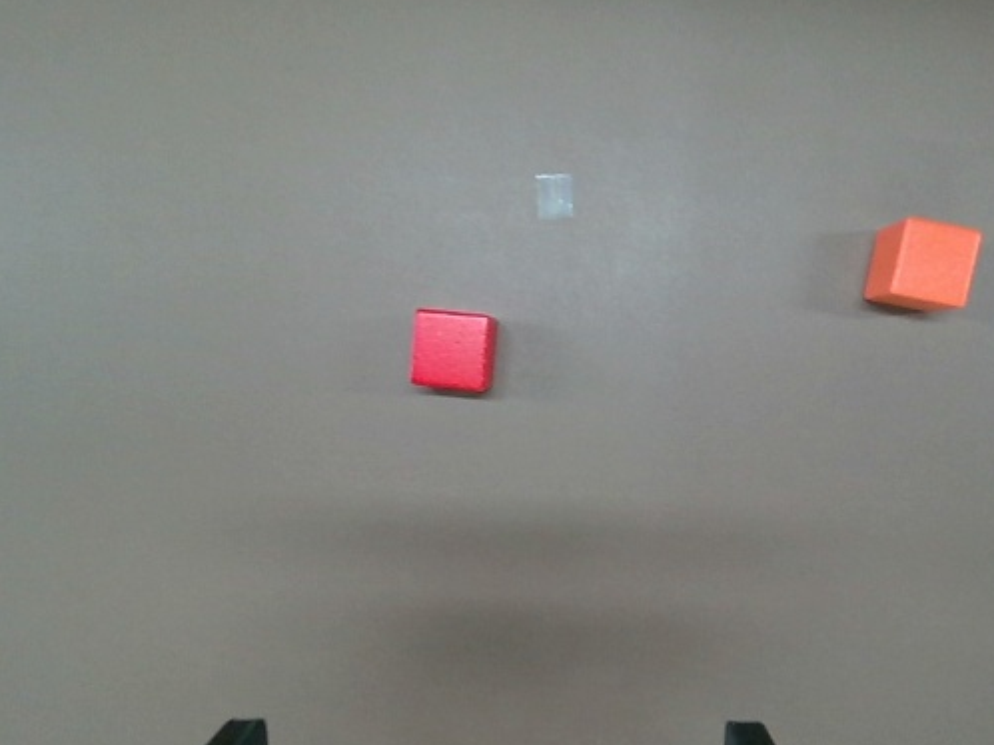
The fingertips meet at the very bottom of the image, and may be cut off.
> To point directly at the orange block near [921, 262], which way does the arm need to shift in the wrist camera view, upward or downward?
Up, in the camera frame.
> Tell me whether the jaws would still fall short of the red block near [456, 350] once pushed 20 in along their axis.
no
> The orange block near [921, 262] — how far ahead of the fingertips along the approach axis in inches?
13.2 in along the approach axis.
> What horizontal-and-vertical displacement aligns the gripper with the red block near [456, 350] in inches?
That's 1.9 in left and 3.7 in up.
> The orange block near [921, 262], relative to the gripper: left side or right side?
The answer is right.
